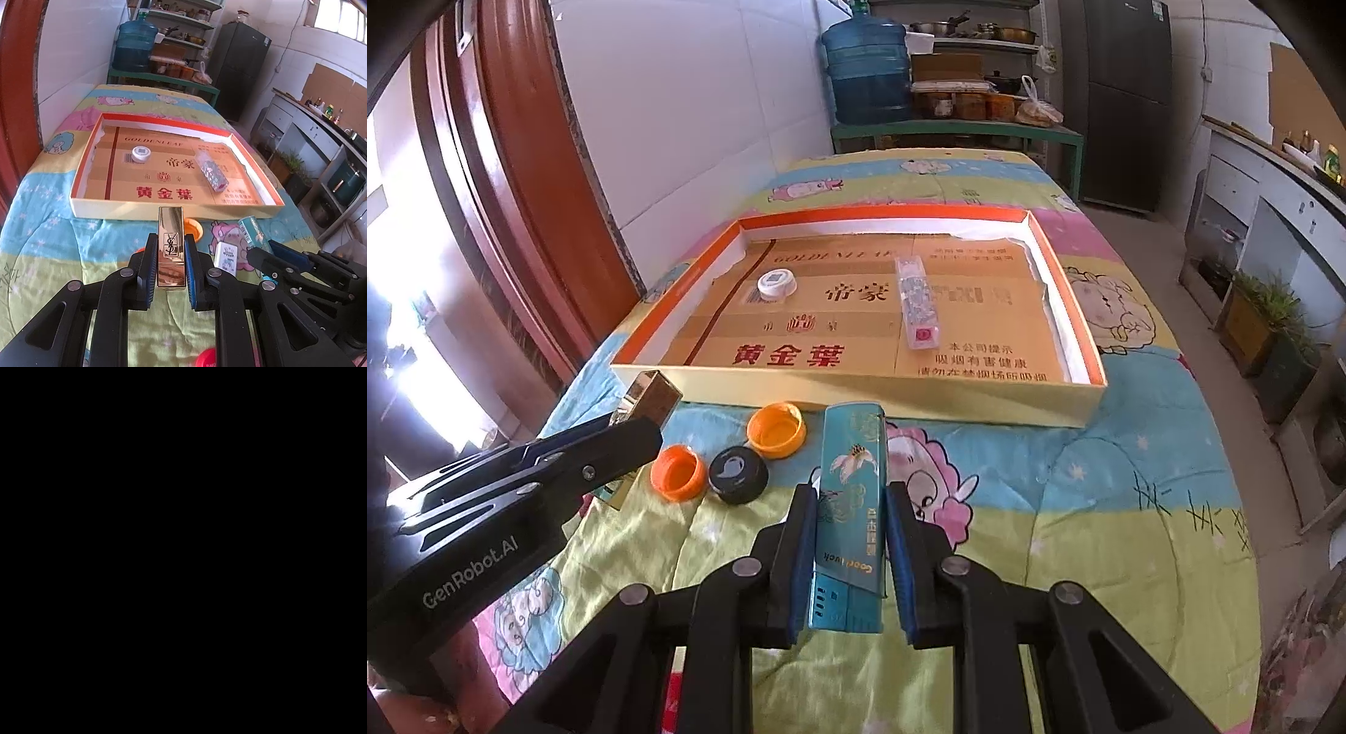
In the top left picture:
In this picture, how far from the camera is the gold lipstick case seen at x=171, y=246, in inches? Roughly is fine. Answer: Around 4 inches
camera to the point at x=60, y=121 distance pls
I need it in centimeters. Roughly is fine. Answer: Around 30 centimeters
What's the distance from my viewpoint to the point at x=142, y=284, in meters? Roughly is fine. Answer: Around 0.07 meters
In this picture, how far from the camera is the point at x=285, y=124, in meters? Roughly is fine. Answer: Around 1.28 meters
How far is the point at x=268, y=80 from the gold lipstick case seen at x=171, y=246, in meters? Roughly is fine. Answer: Around 2.65 meters
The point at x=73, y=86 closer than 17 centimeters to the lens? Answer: No
